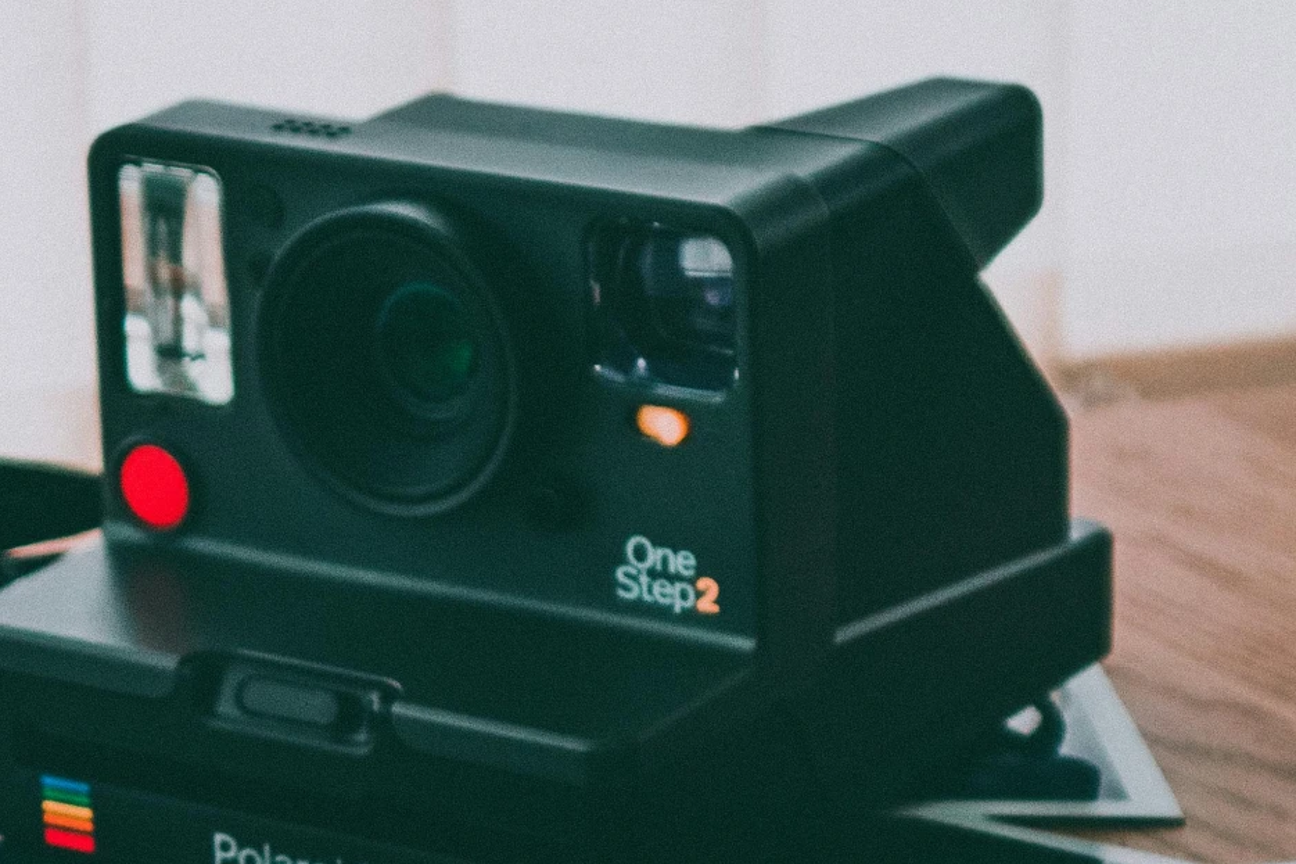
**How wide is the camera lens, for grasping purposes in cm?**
4

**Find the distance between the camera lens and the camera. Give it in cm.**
64

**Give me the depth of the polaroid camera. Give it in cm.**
62

